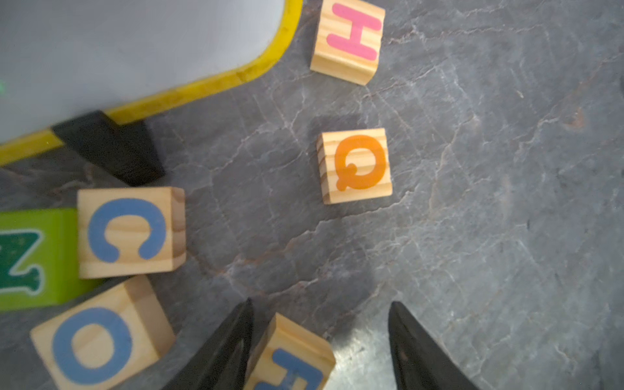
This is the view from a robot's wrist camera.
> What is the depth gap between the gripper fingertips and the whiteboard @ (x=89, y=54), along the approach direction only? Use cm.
0.6 cm from the fingertips.
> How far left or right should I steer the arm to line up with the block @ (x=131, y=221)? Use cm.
It comes to 6.6 cm to the left.
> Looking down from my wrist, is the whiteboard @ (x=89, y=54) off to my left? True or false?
True
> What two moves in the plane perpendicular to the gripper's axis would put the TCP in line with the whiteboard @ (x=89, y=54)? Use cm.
Go 6.0 cm to the left and 9.2 cm up.
